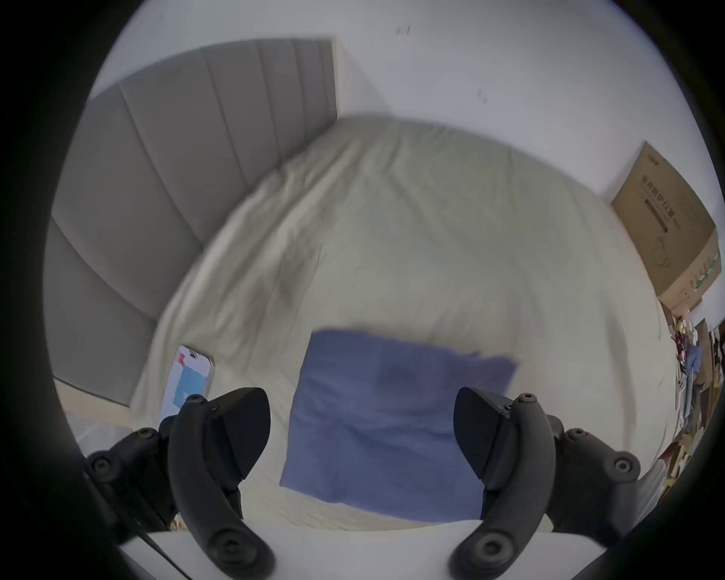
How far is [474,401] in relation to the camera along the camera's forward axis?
8.2 centimetres

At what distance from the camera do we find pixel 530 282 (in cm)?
30.1

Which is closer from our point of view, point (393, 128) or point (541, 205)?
point (541, 205)

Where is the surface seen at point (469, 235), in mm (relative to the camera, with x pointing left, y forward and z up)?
(-193, 349, 100)

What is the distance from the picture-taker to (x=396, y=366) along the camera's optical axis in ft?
0.759

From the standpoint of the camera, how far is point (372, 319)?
27.4 cm

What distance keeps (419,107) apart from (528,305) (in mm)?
863

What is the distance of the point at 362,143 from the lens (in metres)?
0.546

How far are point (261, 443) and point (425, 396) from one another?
0.190m

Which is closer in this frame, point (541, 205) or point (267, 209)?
point (267, 209)

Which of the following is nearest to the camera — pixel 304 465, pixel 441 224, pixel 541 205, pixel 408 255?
pixel 304 465

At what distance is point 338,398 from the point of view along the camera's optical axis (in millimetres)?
217

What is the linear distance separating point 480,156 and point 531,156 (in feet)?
1.375

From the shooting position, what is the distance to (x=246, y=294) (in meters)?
0.291

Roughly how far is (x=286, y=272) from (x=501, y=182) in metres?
0.585

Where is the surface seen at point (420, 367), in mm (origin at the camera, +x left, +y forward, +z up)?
(-66, 231, -89)

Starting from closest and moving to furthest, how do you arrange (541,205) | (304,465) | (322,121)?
(304,465), (541,205), (322,121)

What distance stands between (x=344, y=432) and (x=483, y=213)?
17.94 inches

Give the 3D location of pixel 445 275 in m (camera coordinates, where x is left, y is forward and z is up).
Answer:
(-0.124, 0.307, 0.024)

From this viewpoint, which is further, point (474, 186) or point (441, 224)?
point (474, 186)

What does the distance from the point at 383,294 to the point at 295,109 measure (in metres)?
0.598

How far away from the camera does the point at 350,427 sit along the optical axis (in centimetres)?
20.2

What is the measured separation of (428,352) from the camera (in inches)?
9.45
